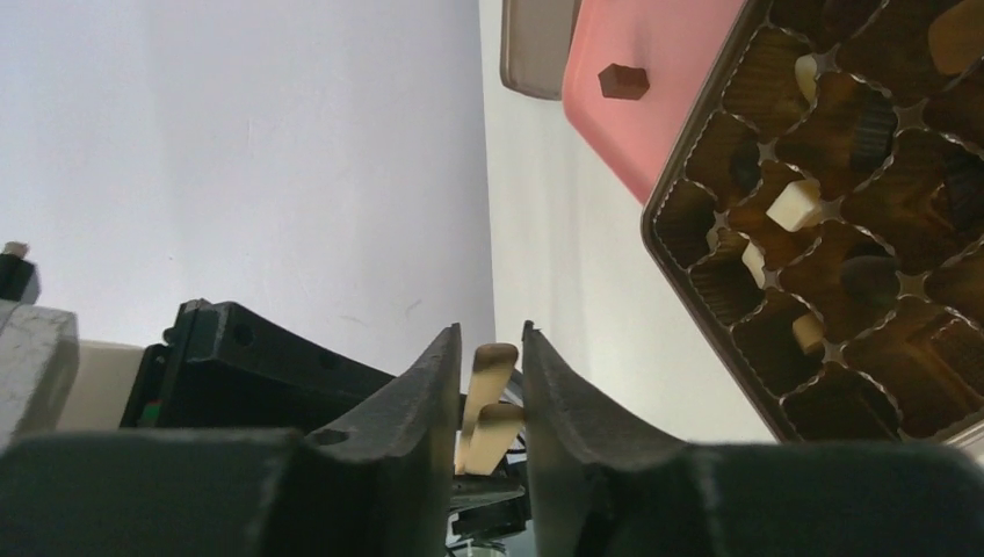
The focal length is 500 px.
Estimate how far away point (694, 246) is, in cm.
31.2
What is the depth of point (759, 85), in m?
0.253
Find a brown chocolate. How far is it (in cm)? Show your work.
Position in the image: (623, 80)
Edge pixels: (600, 81), (648, 81)
Size in the image = 648 - 600 = 48 px
Actual size ≈ 3.7 cm
Distance = focal length · actual size / size in the image = 500 · 3.7 / 48 = 38.5 cm
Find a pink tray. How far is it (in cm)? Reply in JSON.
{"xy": [660, 35], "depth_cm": 36.5}
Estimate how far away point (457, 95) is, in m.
0.789
